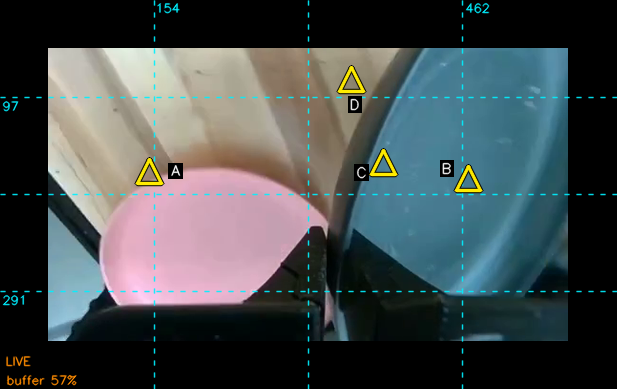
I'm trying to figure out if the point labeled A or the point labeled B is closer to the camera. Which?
the point labeled B

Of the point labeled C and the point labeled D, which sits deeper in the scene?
the point labeled D

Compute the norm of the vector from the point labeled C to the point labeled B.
~58 millimeters

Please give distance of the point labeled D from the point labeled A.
~171 millimeters

